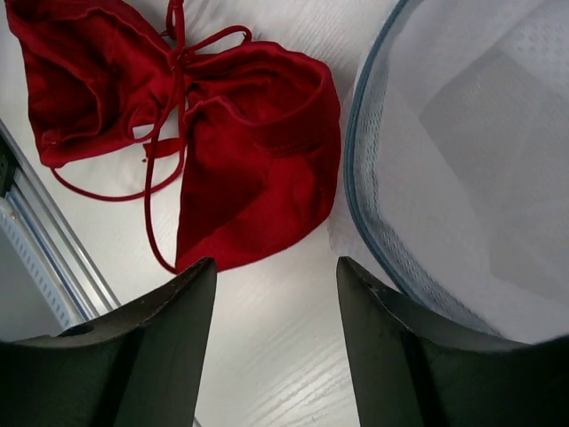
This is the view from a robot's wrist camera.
Which is closer: pixel <140, 180>, pixel <408, 404>? Format: JSON
=> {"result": "pixel <408, 404>"}
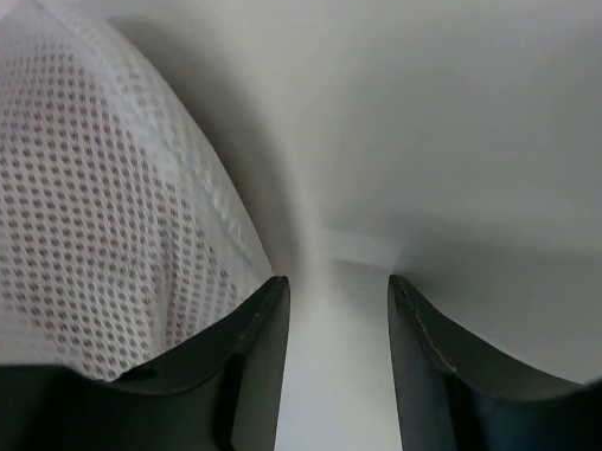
Which is closer: pixel <398, 113>, pixel <25, 390>? Format: JSON
=> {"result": "pixel <25, 390>"}
